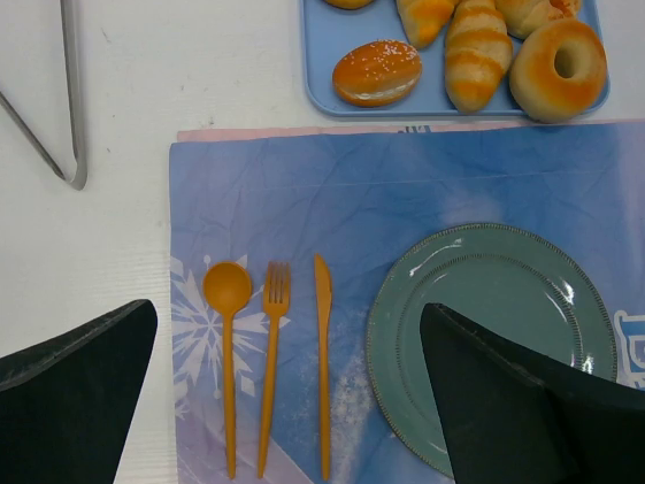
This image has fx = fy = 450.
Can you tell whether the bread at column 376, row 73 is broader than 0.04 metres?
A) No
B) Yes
B)
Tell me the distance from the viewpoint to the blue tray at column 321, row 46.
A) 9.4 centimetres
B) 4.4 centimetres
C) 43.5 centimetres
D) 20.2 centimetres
C)
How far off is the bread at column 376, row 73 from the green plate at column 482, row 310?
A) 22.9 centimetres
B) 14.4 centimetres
A)
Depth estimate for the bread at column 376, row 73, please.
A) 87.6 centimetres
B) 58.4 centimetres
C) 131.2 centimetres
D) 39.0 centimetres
D)
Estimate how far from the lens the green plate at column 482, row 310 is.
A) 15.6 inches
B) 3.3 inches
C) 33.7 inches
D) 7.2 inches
A)
